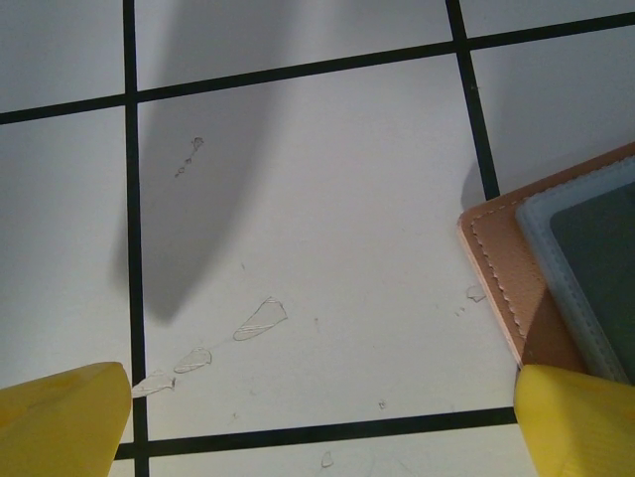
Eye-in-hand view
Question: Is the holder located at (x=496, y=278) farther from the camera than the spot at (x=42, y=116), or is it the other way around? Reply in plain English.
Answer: The spot at (x=42, y=116) is further.

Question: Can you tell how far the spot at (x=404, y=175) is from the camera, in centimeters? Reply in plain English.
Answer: Roughly 10.7 cm.

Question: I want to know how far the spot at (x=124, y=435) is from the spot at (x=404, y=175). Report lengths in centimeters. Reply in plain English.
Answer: About 10.2 cm, straight-line.

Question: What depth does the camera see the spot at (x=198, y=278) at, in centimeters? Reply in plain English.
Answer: Maybe 10.8 cm.

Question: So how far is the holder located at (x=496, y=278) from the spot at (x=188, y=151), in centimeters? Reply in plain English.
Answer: I get 9.1 cm.

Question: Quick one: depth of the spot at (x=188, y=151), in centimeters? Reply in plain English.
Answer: Approximately 11.4 cm.

